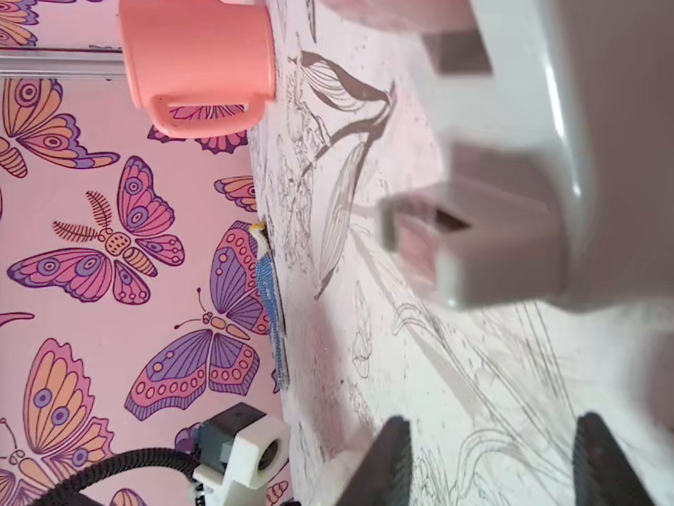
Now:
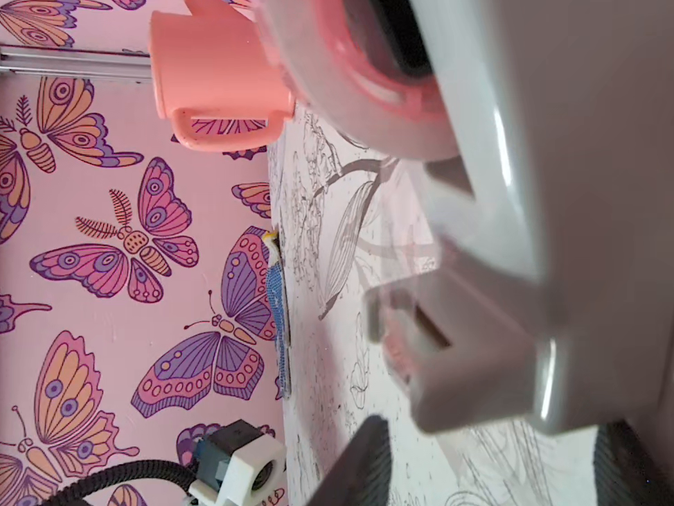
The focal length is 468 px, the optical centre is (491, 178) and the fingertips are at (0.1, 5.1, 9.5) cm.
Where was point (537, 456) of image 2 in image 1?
[556, 373]
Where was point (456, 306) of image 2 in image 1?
[474, 202]
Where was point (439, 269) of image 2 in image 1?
[452, 179]
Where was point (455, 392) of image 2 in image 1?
[478, 267]
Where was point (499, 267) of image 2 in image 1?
[519, 147]
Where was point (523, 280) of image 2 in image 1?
[547, 147]
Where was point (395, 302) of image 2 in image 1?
[412, 209]
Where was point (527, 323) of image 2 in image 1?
[553, 196]
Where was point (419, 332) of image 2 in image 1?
[438, 228]
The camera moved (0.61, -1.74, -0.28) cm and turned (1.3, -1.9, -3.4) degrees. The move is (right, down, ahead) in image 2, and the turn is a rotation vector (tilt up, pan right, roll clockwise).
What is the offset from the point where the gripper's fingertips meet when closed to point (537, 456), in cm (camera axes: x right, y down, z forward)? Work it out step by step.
Same point in image 1: (556, 373)
Lens distortion: small
With the camera's turn undone = (556, 373) rotated by (-1.3, 1.9, 3.4) degrees = (560, 391)
Parallax in y = 391 - 456 = -65 px
Pixels from centre = 391 - 178 = 213 px
Depth = (focal length * move down - pixels from centre * move ahead) / parallax = (468 * (-1.74) - 213 * (-0.28)) / (-65) = (-814.32 - (-59.64)) / (-65) = -754.68 / (-65) = 11.6 cm
Right of the camera ~ 1.1 cm
Down from the camera ~ 6.4 cm
Offset = (right, down, depth) - fingertips = (1.1, 6.4, 11.6) - (0.1, 5.1, 9.5) = (1.0, 1.3, 2.1) cm
Between the fingers? no
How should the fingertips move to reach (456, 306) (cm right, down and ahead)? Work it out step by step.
Same point in image 1: (474, 202)
Lens distortion: small
With the camera's turn undone = (474, 202) rotated by (-1.3, 1.9, 3.4) degrees = (488, 212)
Parallax in y = 212 - 306 = -94 px
Pixels from centre = 212 - 178 = 34 px
Depth = (focal length * move down - pixels from centre * move ahead) / parallax = (468 * (-1.74) - 34 * (-0.28)) / (-94) = (-814.32 - (-9.52)) / (-94) = -804.8 / (-94) = 8.6 cm
Right of the camera = (x - centre x) * depth / focal length = (456 - 491) * 8.6 / 468 = -0.6 cm
Down from the camera = (y - centre y) * depth / focal length = (306 - 178) * 8.6 / 468 = 2.4 cm
Offset = (right, down, depth) - fingertips = (-0.6, 2.4, 8.6) - (0.1, 5.1, 9.5) = (-0.7, -2.7, -0.9) cm
Between the fingers? no
